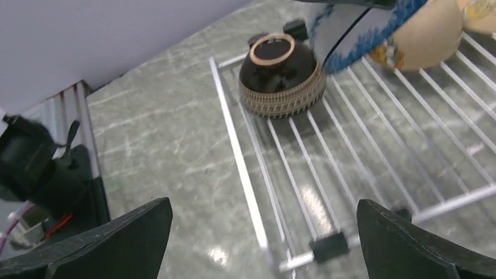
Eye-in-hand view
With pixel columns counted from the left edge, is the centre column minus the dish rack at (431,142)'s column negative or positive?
negative
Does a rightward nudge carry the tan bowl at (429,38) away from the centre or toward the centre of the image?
away from the centre
